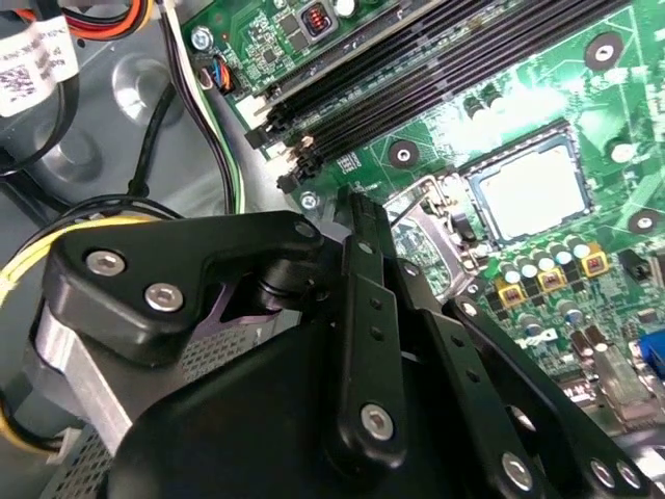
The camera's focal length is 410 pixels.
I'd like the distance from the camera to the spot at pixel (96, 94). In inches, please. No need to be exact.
7 inches
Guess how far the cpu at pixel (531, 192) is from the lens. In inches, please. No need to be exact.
6 inches
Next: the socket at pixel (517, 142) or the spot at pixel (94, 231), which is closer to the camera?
the spot at pixel (94, 231)
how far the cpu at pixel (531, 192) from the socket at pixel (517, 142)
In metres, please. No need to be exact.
0.02 metres
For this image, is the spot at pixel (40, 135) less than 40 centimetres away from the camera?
yes
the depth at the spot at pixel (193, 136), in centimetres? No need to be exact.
18 centimetres
